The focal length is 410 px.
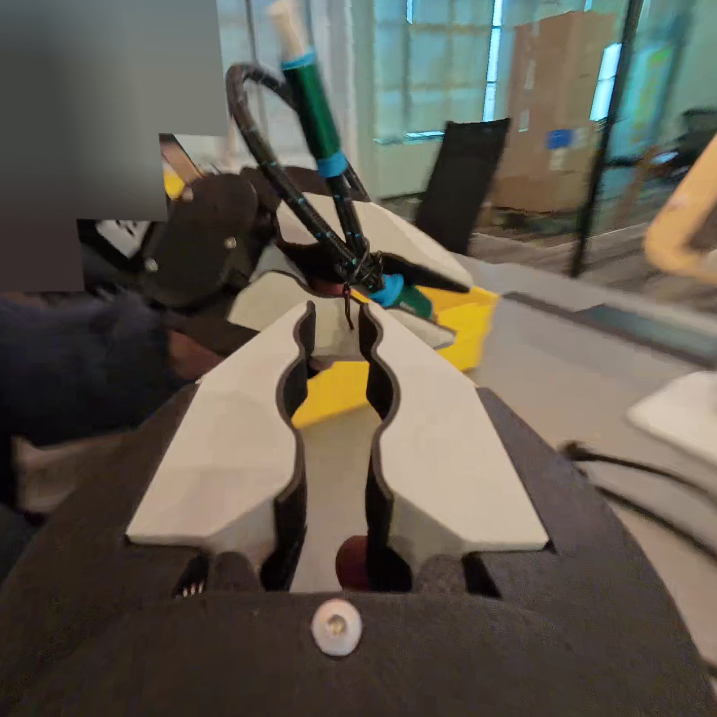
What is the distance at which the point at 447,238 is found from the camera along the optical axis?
4.550 feet

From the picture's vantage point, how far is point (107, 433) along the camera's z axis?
0.322 meters

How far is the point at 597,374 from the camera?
1.786 ft

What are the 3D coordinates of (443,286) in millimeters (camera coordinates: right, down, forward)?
(33, -29, 162)

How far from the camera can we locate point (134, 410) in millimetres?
295

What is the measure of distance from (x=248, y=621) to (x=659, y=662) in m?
0.051

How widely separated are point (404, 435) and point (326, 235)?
86 mm

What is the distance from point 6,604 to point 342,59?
5.745 metres

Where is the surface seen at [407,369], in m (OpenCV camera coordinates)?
(0.012, 0.002, 0.101)

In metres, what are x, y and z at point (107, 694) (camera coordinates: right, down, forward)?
(-0.027, 0.036, 0.044)

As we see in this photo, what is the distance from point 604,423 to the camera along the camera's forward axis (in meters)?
0.461

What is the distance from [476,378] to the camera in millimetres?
545

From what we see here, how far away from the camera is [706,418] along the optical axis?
1.505ft

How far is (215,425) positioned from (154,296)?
0.127 meters

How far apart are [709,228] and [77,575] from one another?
529 millimetres

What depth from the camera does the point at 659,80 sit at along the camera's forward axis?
439.2 cm

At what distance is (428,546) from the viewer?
2.72 inches
